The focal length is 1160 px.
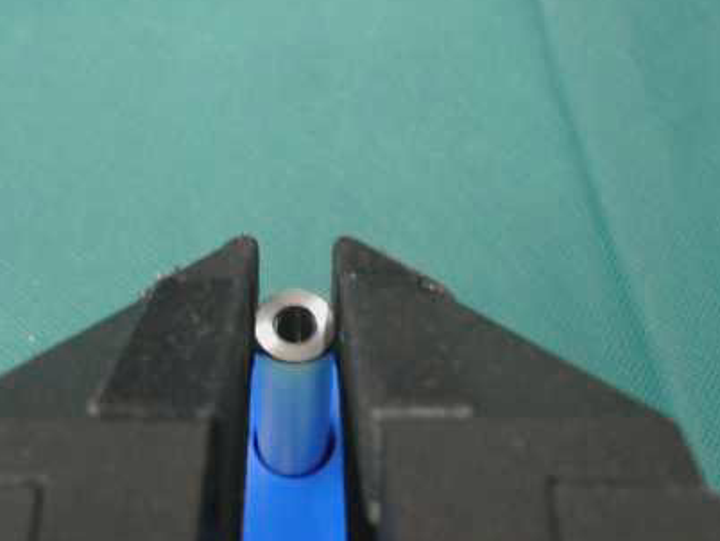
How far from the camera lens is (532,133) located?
0.280 m

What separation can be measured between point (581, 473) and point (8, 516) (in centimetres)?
4.2

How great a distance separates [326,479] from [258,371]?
0.129 feet

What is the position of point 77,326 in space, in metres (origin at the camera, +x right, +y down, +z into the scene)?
(-0.061, 0.012, 0.250)

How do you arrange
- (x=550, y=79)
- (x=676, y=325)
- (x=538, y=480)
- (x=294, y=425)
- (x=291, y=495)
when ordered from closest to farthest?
1. (x=538, y=480)
2. (x=294, y=425)
3. (x=291, y=495)
4. (x=676, y=325)
5. (x=550, y=79)

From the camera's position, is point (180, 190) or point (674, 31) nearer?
point (180, 190)

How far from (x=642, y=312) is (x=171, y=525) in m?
0.190

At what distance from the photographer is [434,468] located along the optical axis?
0.092 m

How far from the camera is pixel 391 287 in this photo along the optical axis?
13.1 cm

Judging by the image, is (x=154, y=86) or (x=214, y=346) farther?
(x=154, y=86)

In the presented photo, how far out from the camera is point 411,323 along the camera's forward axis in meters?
0.119

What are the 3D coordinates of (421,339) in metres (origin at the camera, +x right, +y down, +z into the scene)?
(0.006, 0.007, 0.115)

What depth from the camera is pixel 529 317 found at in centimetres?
25.6

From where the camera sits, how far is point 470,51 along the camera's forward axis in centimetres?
29.1

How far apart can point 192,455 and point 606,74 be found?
22.0 cm

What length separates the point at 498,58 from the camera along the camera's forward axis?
290 millimetres

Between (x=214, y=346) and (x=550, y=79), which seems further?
(x=550, y=79)

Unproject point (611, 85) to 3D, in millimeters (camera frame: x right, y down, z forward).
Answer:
(61, -45, 287)

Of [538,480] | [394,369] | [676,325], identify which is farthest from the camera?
[676,325]

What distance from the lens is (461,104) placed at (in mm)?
283

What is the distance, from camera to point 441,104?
0.282 metres

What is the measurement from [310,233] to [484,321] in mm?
145
